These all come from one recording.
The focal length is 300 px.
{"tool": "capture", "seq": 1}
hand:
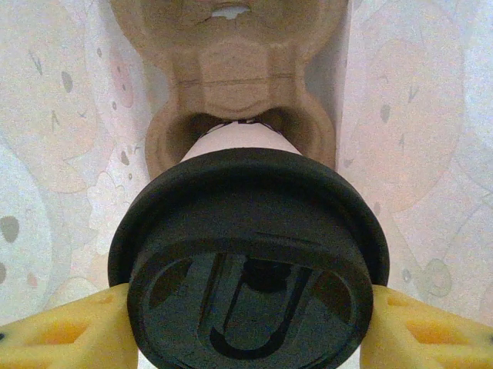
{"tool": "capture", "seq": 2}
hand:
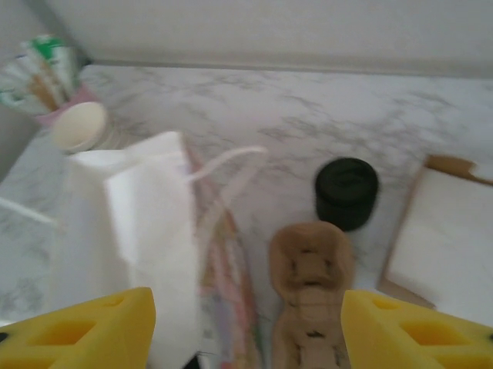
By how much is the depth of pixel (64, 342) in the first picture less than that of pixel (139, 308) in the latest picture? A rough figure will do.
0.02 m

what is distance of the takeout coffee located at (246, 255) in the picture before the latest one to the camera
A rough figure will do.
approximately 0.07 m

